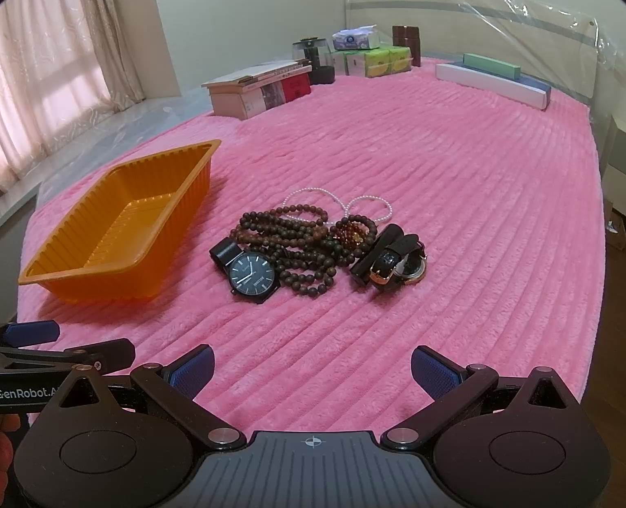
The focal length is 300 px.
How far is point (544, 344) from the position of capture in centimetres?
19.6

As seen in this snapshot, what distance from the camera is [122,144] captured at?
2.677 feet

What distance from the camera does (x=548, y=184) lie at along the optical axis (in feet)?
1.179

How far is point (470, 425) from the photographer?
5.4cm

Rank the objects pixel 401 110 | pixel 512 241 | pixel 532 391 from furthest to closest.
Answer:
pixel 401 110
pixel 512 241
pixel 532 391

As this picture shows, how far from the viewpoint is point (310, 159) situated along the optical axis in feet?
1.498

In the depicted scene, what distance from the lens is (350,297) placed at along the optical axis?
25.9 cm

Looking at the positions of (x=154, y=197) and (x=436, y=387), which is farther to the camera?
(x=154, y=197)

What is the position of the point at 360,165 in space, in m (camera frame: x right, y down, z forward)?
(0.068, -0.128, 0.425)

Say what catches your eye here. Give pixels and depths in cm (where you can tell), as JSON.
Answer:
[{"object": "rose-gold buckle", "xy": [379, 278], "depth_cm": 23.3}, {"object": "dark bead strings", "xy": [301, 246]}, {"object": "black-faced watch", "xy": [252, 275], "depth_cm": 27.0}]

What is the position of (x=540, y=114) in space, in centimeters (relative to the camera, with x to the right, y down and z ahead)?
(61.1, -39.2, 59.4)

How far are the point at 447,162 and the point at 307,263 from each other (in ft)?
0.926

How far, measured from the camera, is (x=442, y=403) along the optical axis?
6.7 cm

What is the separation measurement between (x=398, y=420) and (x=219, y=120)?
73.9 cm

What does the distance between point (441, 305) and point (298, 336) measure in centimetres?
12.3

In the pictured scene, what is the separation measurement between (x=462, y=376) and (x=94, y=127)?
2.181 metres

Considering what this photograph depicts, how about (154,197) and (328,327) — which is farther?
(154,197)

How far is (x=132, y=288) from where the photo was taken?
0.257 meters
